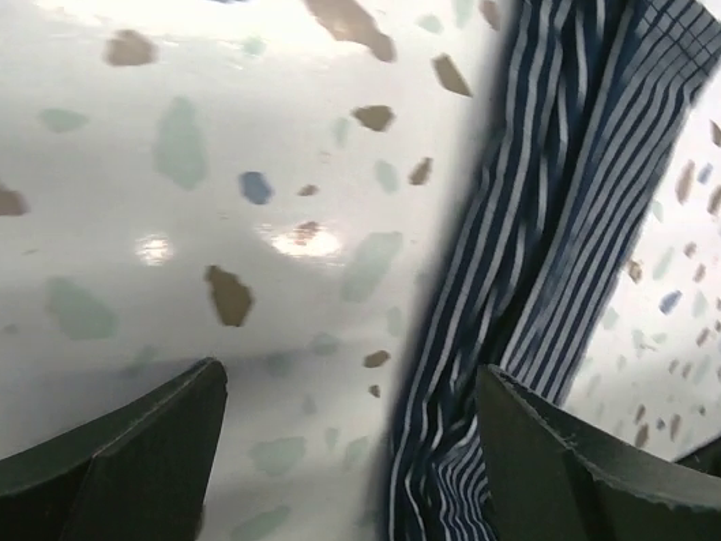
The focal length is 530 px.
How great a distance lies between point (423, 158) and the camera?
172 mm

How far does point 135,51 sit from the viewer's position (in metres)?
0.122

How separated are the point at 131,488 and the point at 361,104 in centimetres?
11.4

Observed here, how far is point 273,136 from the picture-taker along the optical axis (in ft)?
0.471

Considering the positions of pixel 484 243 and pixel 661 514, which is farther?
pixel 484 243

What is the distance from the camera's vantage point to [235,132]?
5.43 inches

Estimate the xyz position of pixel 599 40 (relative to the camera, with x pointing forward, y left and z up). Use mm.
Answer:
(167, -76, 73)

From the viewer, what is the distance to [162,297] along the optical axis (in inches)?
5.47

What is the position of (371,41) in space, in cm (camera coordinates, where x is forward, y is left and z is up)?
(15.1, -0.3, 6.4)

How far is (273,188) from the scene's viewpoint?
14.7cm

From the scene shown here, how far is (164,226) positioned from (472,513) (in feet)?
0.510

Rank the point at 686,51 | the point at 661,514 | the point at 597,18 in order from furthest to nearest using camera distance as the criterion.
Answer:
the point at 686,51
the point at 597,18
the point at 661,514

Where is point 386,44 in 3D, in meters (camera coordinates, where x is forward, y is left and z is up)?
(0.154, -0.008, 0.065)

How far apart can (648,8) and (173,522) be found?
0.683ft

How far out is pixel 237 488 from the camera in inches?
6.57

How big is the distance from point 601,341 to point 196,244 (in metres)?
0.206

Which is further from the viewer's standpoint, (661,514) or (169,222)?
(169,222)

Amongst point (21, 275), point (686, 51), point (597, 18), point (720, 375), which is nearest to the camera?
point (21, 275)

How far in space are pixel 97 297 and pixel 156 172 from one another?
0.111 ft

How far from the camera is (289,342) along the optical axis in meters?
0.163

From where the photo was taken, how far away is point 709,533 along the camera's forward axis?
0.151 feet

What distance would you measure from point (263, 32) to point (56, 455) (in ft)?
0.346
